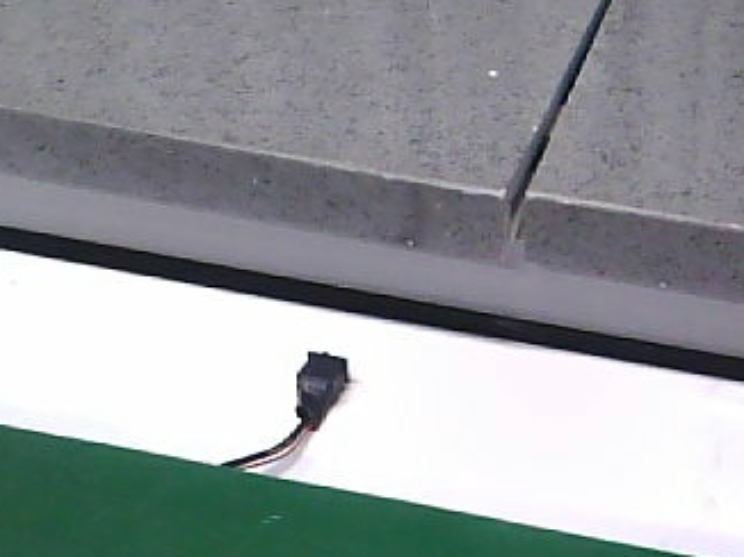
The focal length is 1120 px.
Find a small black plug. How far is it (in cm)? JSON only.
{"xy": [327, 373], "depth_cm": 53.6}
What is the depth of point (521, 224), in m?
0.519
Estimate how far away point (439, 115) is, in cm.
55.6
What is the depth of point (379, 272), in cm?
57.5
